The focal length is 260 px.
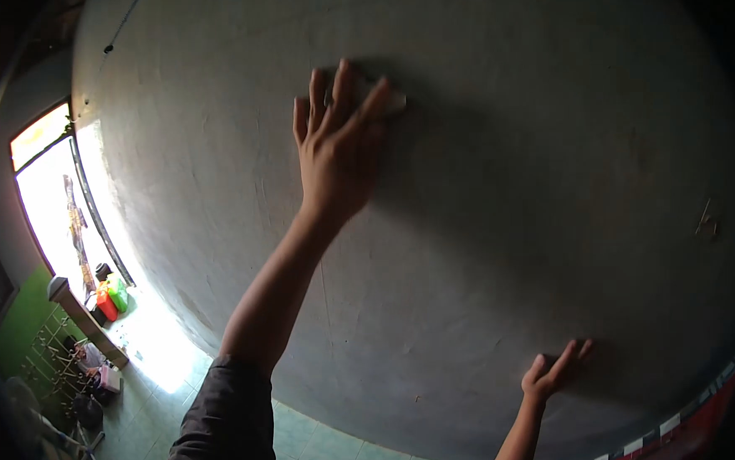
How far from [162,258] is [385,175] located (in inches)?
40.64

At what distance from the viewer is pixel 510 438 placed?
1.029ft

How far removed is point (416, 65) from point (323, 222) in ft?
0.619

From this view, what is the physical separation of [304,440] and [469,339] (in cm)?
135.0

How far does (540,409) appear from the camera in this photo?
31.7 centimetres

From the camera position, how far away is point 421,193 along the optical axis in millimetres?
278

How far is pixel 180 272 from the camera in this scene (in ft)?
2.522

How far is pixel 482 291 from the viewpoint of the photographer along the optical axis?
315 mm

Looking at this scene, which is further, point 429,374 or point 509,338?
point 429,374

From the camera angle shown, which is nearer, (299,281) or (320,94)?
(320,94)

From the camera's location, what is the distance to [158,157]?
46.0 cm

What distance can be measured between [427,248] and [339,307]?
21.9cm

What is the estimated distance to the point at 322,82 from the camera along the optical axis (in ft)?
0.786

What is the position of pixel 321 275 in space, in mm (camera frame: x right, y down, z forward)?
(-77, 75, 424)

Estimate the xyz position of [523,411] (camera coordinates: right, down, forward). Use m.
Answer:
(0.302, 0.341, 0.330)

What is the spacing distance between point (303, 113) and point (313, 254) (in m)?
0.164

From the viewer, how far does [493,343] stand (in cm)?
35.8

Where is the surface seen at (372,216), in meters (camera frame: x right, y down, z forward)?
(0.006, -0.016, 0.326)

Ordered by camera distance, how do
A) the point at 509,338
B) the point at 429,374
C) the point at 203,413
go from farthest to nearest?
the point at 429,374
the point at 509,338
the point at 203,413

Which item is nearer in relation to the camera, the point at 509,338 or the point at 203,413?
the point at 203,413

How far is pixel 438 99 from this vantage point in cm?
21.5

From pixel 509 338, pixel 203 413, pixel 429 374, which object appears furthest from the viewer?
pixel 429 374

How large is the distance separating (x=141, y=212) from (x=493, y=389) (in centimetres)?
122.8
